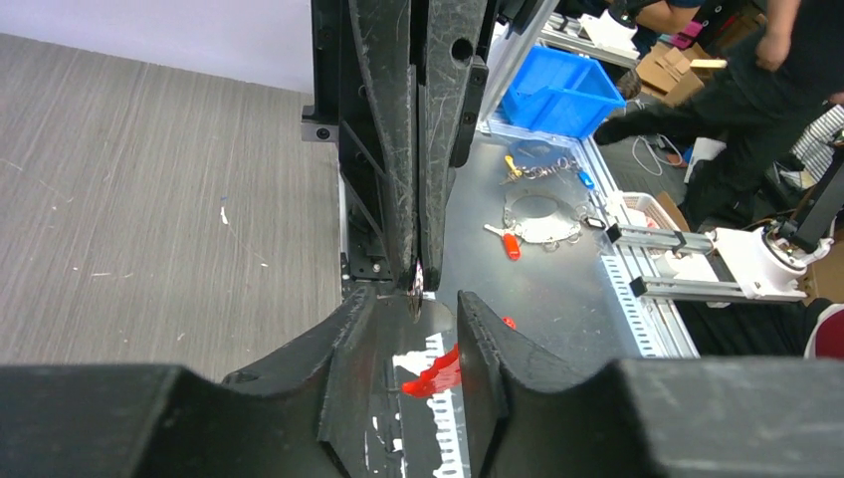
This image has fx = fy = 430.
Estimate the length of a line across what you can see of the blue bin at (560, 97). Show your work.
Physical size ~ 18.3 cm
Opposite edges: (555, 133), (575, 54)
Size in pixels = sqrt((575 - 555)**2 + (133 - 54)**2) = 81 px
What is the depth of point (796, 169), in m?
3.090
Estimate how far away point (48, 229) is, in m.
0.474
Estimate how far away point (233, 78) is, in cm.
70.8
